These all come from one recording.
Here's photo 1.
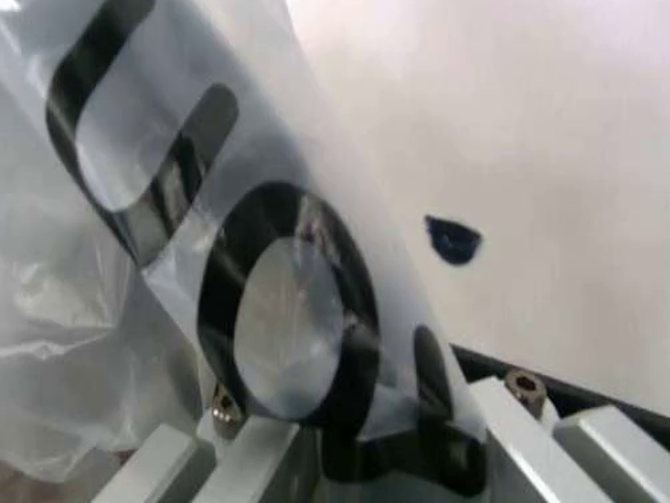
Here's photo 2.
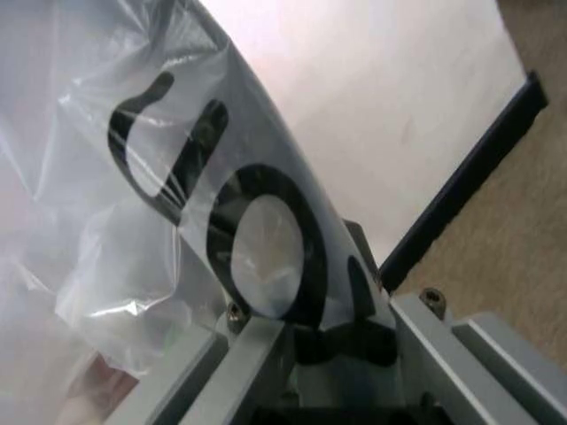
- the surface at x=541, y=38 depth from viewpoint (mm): 520
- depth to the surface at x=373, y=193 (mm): 458
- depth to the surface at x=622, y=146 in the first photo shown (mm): 389
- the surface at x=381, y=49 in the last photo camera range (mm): 395
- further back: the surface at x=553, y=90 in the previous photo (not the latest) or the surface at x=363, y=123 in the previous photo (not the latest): surface at x=363, y=123 in the previous photo (not the latest)
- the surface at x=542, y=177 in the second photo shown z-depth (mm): 415
